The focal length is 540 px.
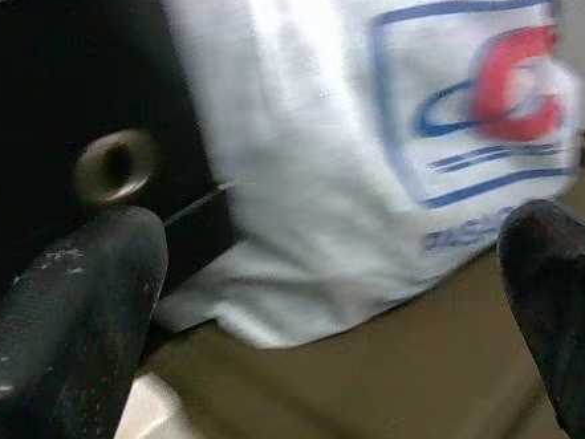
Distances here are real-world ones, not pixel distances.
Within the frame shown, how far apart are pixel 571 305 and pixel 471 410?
0.618ft

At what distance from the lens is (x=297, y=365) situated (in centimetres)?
29.7

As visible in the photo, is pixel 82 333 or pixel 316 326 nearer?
pixel 82 333

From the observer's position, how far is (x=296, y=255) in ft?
0.948

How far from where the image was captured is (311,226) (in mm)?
280

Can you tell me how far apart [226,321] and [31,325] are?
10.52 inches

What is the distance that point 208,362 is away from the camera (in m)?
0.306

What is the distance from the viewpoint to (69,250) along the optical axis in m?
0.074

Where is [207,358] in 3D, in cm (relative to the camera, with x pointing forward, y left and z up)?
(31.0, 4.8, -7.9)

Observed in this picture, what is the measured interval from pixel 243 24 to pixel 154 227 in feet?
0.640

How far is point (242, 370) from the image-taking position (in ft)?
0.977

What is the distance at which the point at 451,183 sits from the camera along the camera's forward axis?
30.1 cm

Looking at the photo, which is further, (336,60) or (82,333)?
(336,60)

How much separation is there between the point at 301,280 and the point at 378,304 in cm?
4.6

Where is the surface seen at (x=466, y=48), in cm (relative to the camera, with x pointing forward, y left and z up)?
(29.3, -9.6, 9.4)

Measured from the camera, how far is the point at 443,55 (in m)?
0.290

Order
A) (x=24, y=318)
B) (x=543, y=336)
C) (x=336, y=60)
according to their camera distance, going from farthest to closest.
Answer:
1. (x=336, y=60)
2. (x=543, y=336)
3. (x=24, y=318)

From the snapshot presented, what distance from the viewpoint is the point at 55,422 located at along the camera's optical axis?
0.062 meters

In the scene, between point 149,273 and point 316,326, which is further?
point 316,326

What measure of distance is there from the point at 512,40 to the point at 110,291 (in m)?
0.290

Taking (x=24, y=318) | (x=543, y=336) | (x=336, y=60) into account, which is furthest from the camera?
(x=336, y=60)

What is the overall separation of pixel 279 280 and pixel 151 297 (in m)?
0.206

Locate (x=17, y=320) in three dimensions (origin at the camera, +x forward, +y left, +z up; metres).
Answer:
(0.062, 0.031, -0.011)
